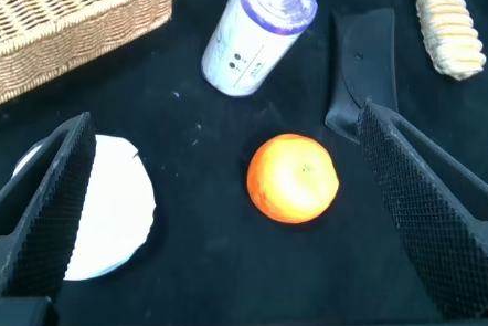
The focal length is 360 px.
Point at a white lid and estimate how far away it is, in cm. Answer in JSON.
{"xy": [110, 222], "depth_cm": 25.0}
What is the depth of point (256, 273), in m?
0.291
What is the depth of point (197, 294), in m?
0.272
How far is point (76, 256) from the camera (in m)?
0.238
